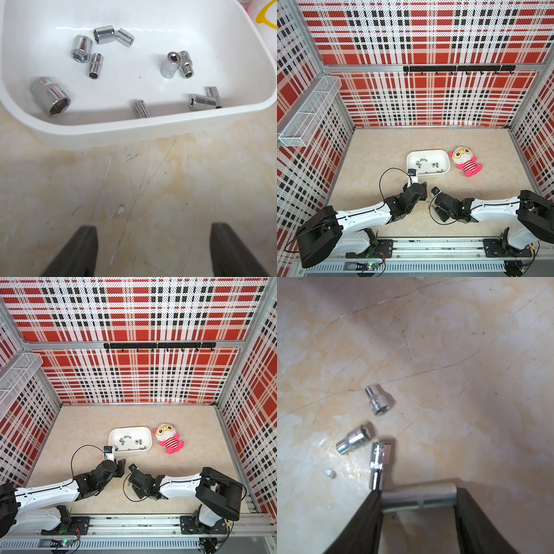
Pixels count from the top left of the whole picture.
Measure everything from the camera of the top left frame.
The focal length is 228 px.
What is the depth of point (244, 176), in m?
0.238
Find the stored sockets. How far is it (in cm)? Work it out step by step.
Pixel: (49, 96)
Edges: (38, 104), (60, 86)
Size in the image = √((60 - 38)² + (104 - 86)²) = 28 px
Physical size ≈ 2.4 cm
Depth = focal length · physical size / size in the image = 228 · 2.4 / 28 = 19.5 cm
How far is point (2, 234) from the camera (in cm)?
16.3
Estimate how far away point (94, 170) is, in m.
0.201
